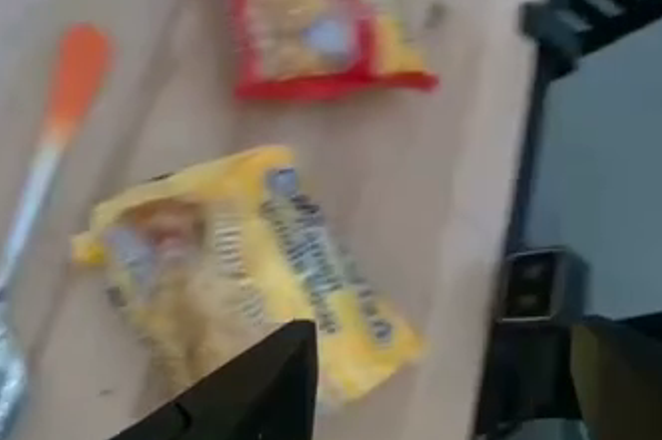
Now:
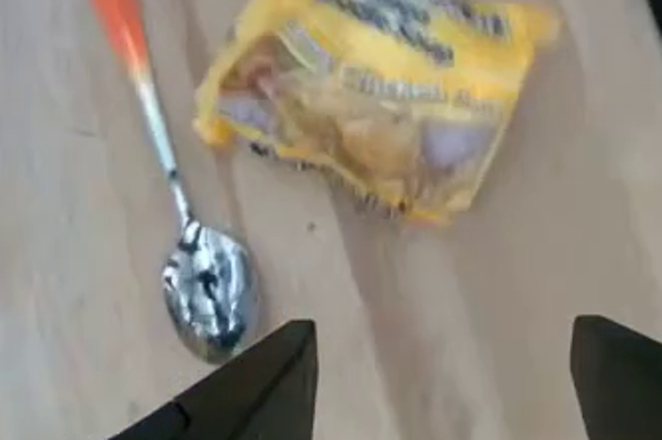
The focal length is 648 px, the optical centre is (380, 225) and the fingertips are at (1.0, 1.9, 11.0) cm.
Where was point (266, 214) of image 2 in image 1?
[73, 354]
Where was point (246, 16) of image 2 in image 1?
[188, 172]
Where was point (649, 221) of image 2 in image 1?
out of view
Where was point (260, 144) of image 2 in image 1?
[121, 293]
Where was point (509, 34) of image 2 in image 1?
[388, 344]
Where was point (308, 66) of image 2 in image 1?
[216, 258]
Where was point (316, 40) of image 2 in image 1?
[237, 242]
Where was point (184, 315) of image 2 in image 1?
out of view
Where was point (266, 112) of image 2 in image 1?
[150, 269]
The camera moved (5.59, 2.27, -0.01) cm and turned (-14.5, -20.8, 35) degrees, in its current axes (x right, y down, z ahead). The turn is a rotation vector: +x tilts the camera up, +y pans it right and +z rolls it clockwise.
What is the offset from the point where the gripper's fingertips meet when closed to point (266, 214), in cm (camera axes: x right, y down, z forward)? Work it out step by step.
Match in image 1: (73, 354)
Lens distortion: small
With the camera's turn undone = (73, 354) rotated by (14.5, 20.8, -35) degrees = (389, 262)
Parallax in x = 389 - 266 = 123 px
Pixels from centre = 389 - 380 = 9 px
Depth = (focal length · move right - pixels from centre · move ahead) / parallax = (648 · 5.59 - 9 · (-0.01)) / 123 = (3622.32 - (-0.09)) / 123 = 3622.41 / 123 = 29.5 cm
Right of the camera = (x - centre x) · depth / focal length = (266 - 380) · 29.5 / 648 = -5.2 cm
Down from the camera = (y - centre y) · depth / focal length = (214 - 225) · 29.5 / 648 = -0.5 cm
From the fingertips = (right, down, depth) - fingertips = (-5.2, -0.5, 29.5) - (1.0, 1.9, 11.0) = (-6.2, -2.4, 18.5) cm
Is that point where the fingertips would close? no
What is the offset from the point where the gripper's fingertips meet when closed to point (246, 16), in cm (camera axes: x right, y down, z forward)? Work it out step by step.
Match in image 1: (188, 172)
Lens distortion: small
With the camera's turn undone = (188, 172) rotated by (14.5, 20.8, -35) degrees = (368, 66)
Parallax in x = 368 - 246 = 122 px
Pixels from centre = 368 - 380 = -12 px
Depth = (focal length · move right - pixels from centre · move ahead) / parallax = (648 · 5.59 - (-12) · (-0.01)) / 122 = (3622.32 - 0.12) / 122 = 3622.2 / 122 = 29.7 cm
Right of the camera = (x - centre x) · depth / focal length = (246 - 380) · 29.7 / 648 = -6.1 cm
Down from the camera = (y - centre y) · depth / focal length = (16 - 225) · 29.7 / 648 = -9.6 cm
From the fingertips = (right, down, depth) - fingertips = (-6.1, -9.6, 29.7) - (1.0, 1.9, 11.0) = (-7.1, -11.5, 18.7) cm
Is that point where the fingertips would close? no
